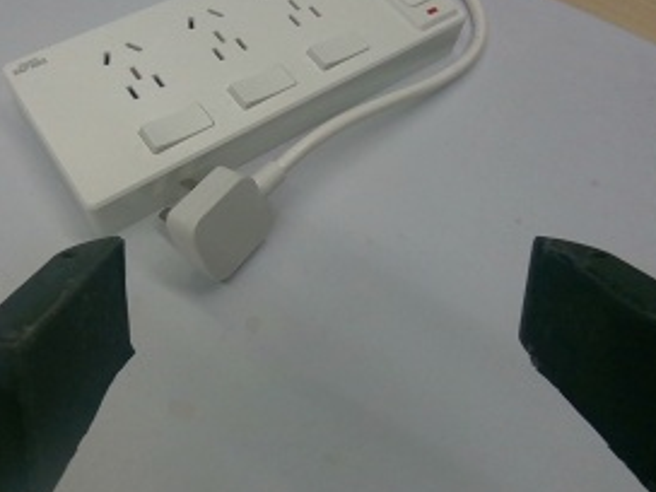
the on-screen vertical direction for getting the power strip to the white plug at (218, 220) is down
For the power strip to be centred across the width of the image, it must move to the right.
